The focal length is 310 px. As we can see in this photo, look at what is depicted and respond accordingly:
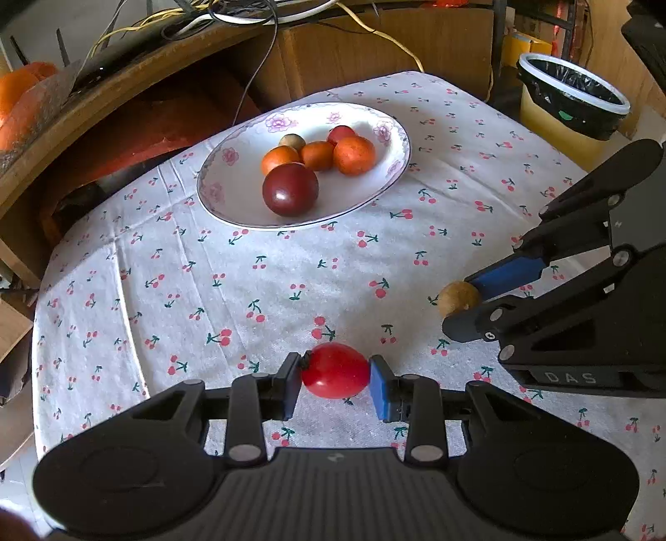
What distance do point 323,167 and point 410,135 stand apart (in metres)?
0.111

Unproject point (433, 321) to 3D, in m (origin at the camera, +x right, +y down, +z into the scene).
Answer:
(0.061, 0.020, 0.184)

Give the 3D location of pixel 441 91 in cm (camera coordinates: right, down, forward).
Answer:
(14.1, -26.0, 33.2)

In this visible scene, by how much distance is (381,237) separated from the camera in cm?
22.4

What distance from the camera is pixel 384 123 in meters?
0.256

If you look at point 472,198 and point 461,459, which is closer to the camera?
point 461,459

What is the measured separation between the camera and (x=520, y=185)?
232 millimetres

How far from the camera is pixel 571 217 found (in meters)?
0.113

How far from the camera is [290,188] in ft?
0.684

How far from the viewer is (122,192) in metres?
0.299

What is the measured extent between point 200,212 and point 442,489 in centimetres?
28.4

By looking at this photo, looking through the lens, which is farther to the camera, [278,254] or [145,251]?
[145,251]

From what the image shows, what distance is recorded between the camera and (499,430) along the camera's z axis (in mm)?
62

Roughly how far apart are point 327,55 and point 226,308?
1.100ft

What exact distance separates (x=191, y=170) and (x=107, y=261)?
0.441 ft

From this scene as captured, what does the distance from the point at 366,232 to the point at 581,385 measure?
182 millimetres

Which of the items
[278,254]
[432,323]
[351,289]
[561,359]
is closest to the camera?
[561,359]

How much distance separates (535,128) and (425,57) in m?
0.293

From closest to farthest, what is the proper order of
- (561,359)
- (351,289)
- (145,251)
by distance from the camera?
(561,359)
(351,289)
(145,251)

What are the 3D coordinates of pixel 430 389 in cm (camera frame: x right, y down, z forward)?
(3.2, 3.4, 9.7)

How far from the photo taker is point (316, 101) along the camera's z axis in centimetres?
33.1

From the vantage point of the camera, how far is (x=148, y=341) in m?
0.195

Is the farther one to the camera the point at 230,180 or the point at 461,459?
the point at 230,180
